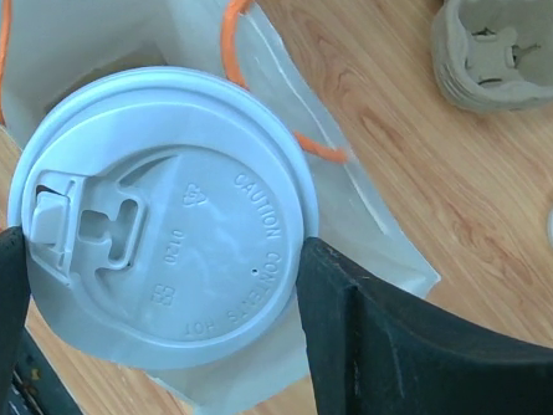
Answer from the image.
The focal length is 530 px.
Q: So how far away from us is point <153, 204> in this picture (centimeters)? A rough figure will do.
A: Looks like 14 cm.
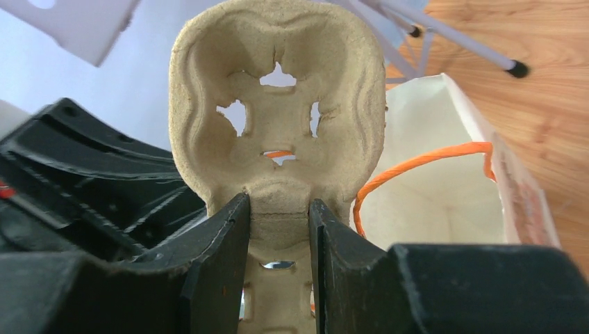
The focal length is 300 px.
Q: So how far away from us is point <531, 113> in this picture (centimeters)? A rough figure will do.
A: Looks like 39 cm.
